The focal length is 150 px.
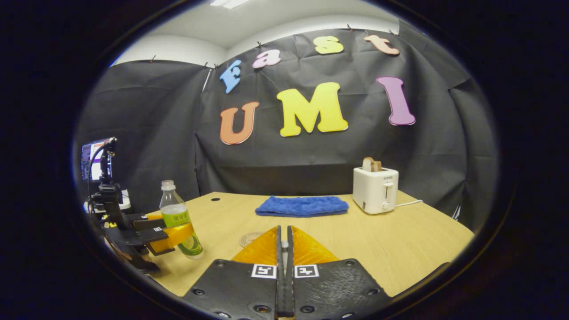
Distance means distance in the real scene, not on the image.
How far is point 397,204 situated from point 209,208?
0.855 m

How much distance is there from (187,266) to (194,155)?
3.565ft

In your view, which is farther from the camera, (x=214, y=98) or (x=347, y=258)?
(x=214, y=98)

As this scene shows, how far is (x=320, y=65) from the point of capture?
621 millimetres

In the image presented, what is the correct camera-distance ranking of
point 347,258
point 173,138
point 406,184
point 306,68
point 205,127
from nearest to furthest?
point 347,258 < point 406,184 < point 306,68 < point 173,138 < point 205,127

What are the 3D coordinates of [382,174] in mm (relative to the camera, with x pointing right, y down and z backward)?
(325, 4, -400)

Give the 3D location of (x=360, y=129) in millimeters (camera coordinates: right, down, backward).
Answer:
(375, -243, -610)

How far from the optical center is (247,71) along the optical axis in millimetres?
831

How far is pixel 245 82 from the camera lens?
2.782 ft

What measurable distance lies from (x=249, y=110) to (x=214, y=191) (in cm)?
74.1

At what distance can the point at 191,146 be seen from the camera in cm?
103.7

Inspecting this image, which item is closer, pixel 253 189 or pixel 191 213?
pixel 191 213

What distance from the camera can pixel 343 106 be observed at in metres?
0.621

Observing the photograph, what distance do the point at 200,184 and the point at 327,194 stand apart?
3.274ft

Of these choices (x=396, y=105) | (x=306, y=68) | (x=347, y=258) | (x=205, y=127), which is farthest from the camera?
(x=205, y=127)

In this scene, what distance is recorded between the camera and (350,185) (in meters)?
0.689

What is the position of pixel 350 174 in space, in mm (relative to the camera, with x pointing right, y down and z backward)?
(339, 3, -677)

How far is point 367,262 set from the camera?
0.212 metres

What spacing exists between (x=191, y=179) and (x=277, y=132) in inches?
32.82

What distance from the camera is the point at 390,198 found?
0.396 meters

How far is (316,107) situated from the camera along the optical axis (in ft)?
2.236

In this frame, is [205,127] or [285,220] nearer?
[285,220]

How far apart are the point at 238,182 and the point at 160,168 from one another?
2.102ft
